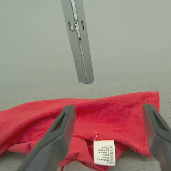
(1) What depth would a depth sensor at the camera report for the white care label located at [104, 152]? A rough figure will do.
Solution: 0.20 m
